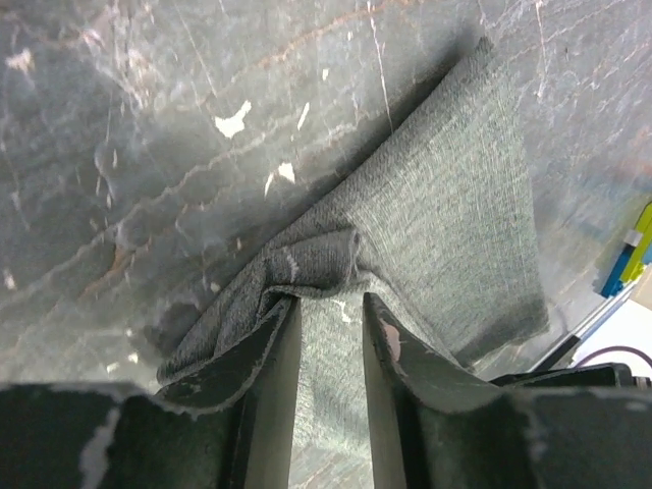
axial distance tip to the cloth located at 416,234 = 0.038 m.
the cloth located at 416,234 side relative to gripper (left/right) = Right.
